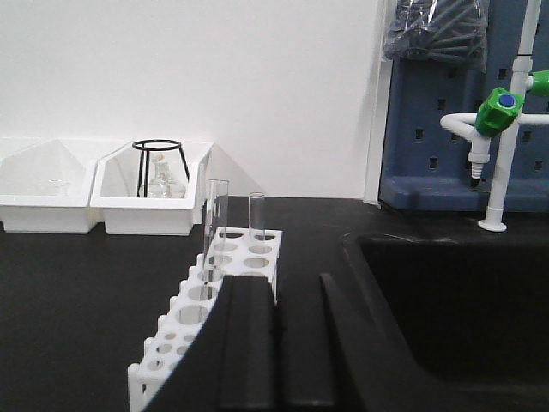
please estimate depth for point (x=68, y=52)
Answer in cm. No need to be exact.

80

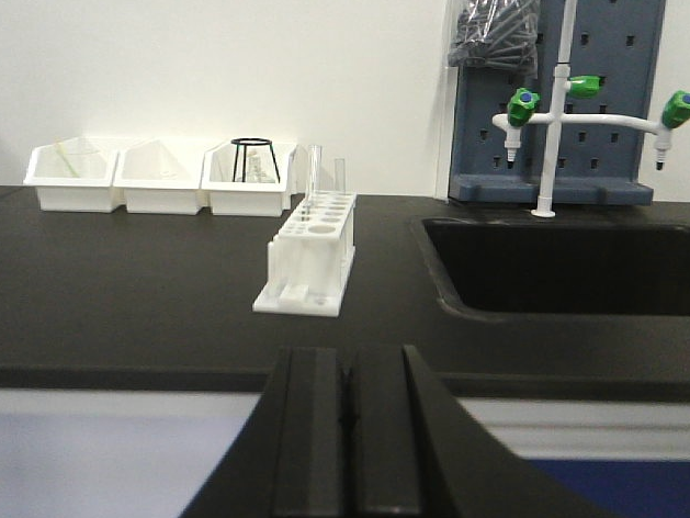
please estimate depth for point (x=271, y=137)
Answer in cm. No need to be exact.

119

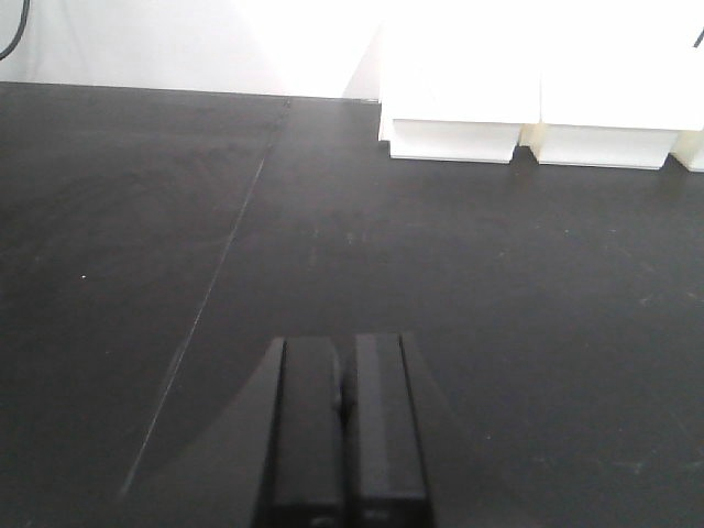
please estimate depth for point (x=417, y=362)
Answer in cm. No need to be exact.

10

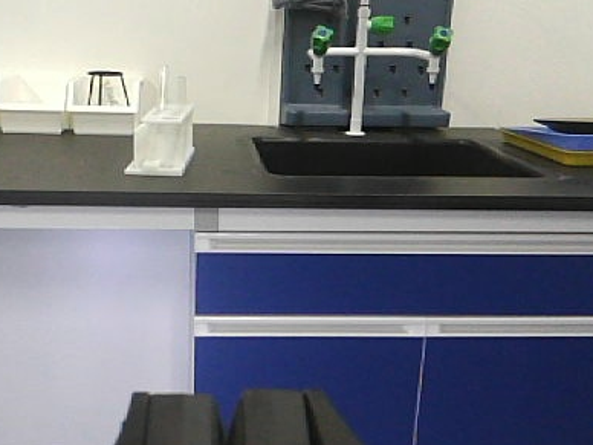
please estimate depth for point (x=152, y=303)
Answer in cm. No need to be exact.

158

